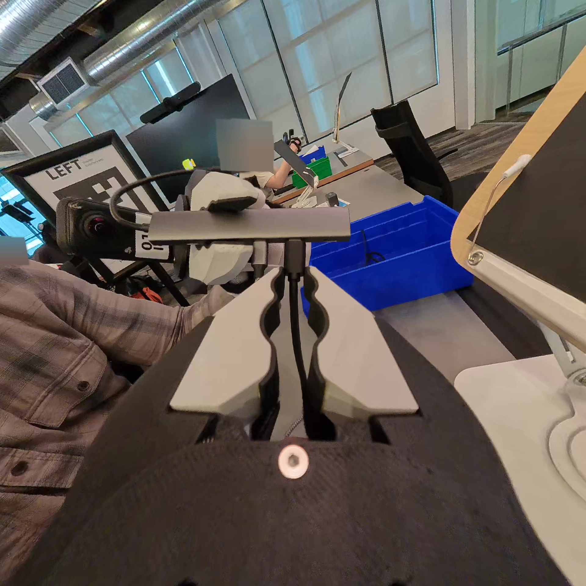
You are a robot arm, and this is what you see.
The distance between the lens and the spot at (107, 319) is 39 centimetres.
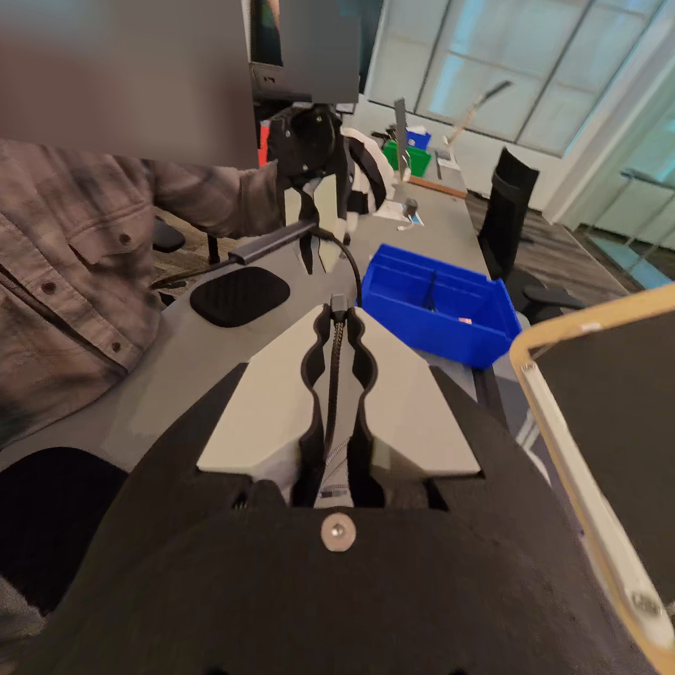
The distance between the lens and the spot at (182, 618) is 4 centimetres.
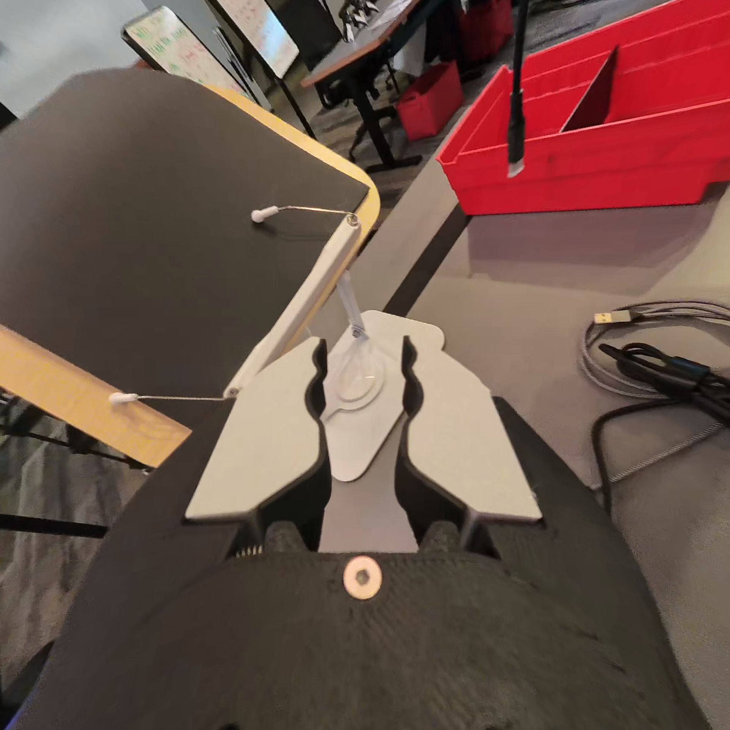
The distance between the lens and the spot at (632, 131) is 29 centimetres.
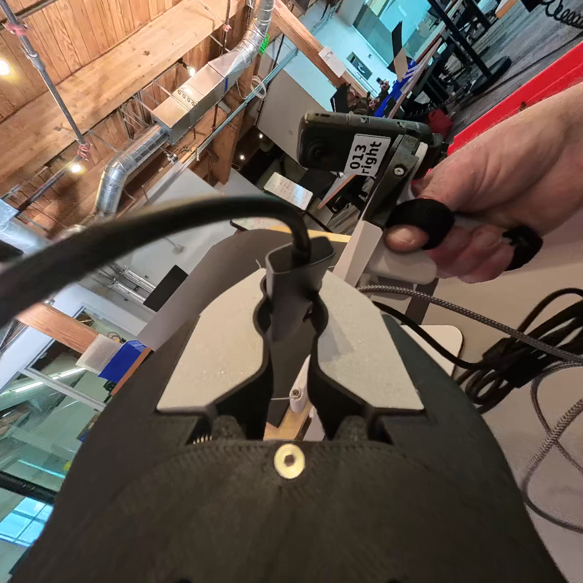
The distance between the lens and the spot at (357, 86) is 377 centimetres.
